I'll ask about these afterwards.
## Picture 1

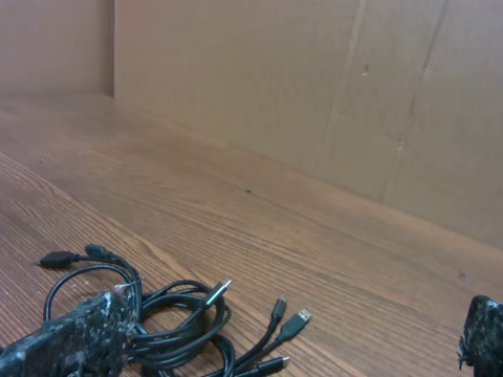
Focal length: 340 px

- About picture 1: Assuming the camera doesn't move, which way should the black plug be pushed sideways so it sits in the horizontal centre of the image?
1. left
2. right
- 2.
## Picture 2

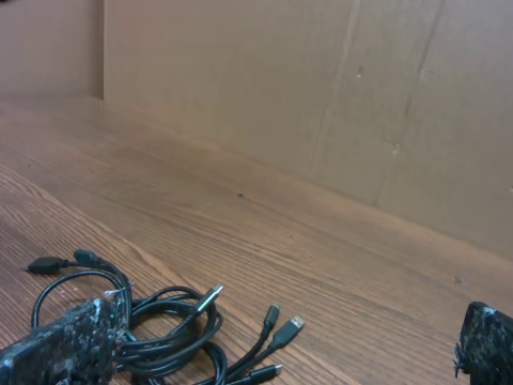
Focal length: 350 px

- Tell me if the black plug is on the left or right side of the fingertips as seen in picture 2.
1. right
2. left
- 2.
